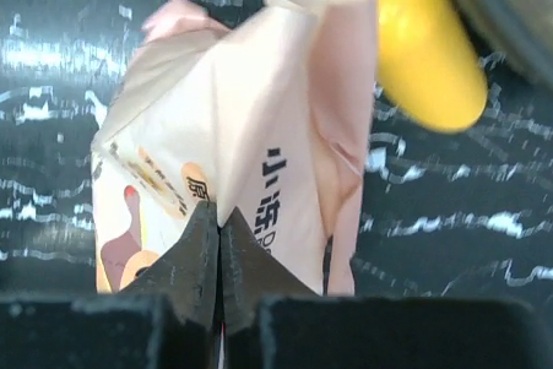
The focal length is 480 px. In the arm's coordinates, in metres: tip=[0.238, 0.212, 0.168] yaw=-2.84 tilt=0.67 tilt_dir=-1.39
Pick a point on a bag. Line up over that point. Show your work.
Bag: at (248, 118)
Where the gripper would land: (201, 134)
Offset right in the picture ≈ 0.005 m
Offset up in the picture ≈ 0.034 m
Picture right, in the arm's axes = (cos(yaw), sin(yaw)) = (cos(-2.84), sin(-2.84)) = (-0.955, -0.297)
Picture up, in the arm's axes = (-sin(yaw), cos(yaw)) = (0.297, -0.955)
Move = offset right · picture right + offset up · picture up = 0.005 · (-0.955, -0.297) + 0.034 · (0.297, -0.955) = (0.005, -0.034) m
New position = tip + move = (0.238, 0.212) + (0.005, -0.034) = (0.243, 0.178) m
Distance to move = √(0.005² + (-0.034)²) = 0.034 m
Already lined up (within 0.02 m)? 0.034 ≥ 0.02, so no
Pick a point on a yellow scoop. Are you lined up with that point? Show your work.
Yellow scoop: at (430, 75)
Where the gripper would land: (201, 134)
Offset right in the picture ≈ 0.131 m
Offset up in the picture ≈ 0.037 m
Picture right, in the arm's axes = (cos(yaw), sin(yaw)) = (cos(-2.84), sin(-2.84)) = (-0.955, -0.297)
Picture up, in the arm's axes = (-sin(yaw), cos(yaw)) = (0.297, -0.955)
Move = offset right · picture right + offset up · picture up = 0.131 · (-0.955, -0.297) + 0.037 · (0.297, -0.955) = (-0.114, -0.074) m
New position = tip + move = (0.238, 0.212) + (-0.114, -0.074) = (0.124, 0.138) m
Distance to move = √((-0.114)² + (-0.074)²) = 0.136 m
Lined up (within 0.02 m)? 0.136 ≥ 0.02, so no
